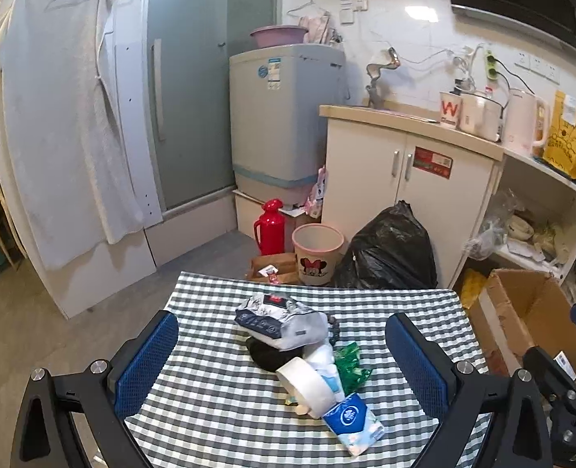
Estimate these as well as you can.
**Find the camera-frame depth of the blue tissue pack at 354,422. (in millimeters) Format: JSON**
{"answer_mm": 229}

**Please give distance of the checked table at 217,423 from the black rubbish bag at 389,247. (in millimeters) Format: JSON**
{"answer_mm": 805}

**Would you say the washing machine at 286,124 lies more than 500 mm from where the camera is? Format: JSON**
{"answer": true}

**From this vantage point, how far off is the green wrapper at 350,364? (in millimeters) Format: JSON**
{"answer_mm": 302}

